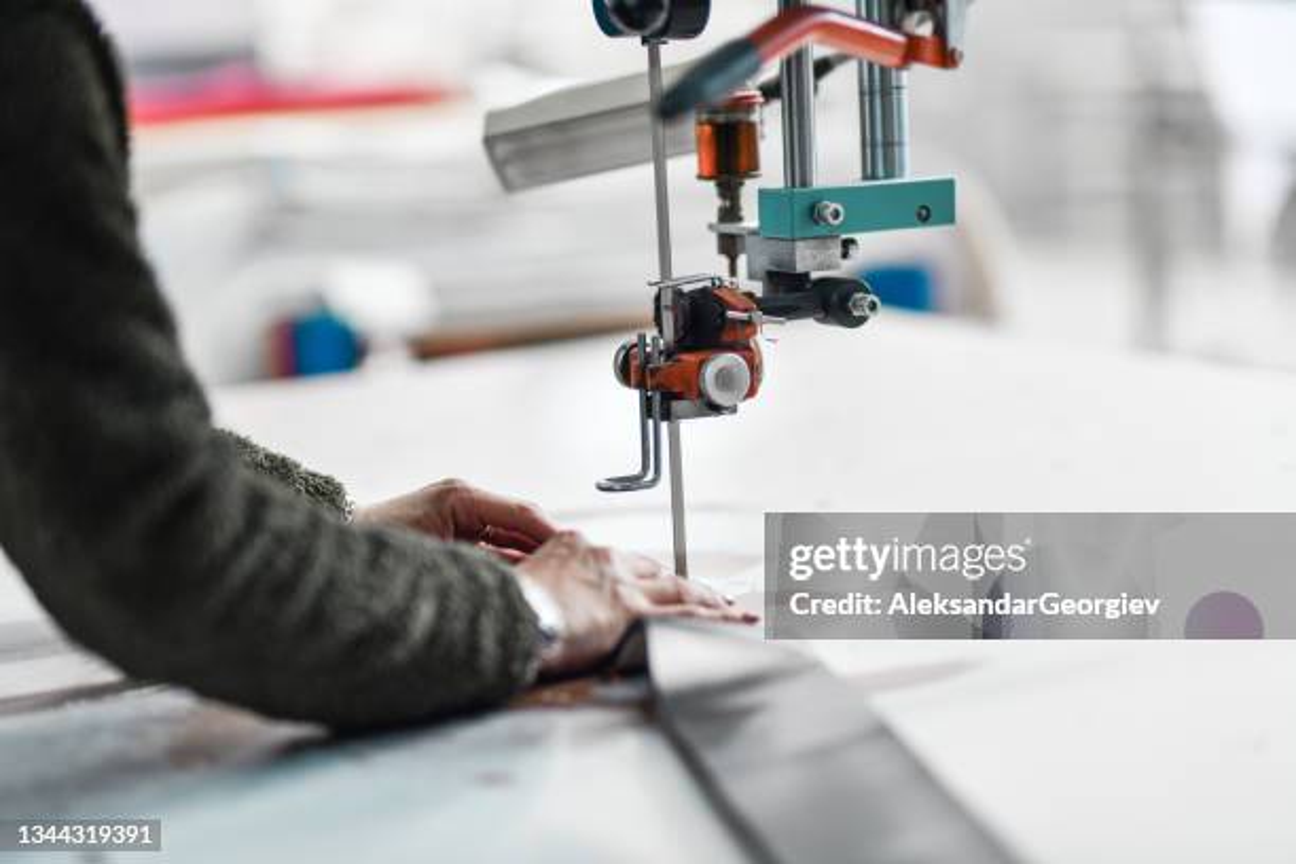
**Question:** Is the width of the metal rod at 666,295 above 0.02 meters? Yes or no?
**Answer:** no

**Question:** What's larger, the metal rod at 666,295 or the teal metal bracket?
**Answer:** the metal rod

**Question:** Distance of the metal rod at 666,295 from the lens?
**Answer:** 1.66 meters

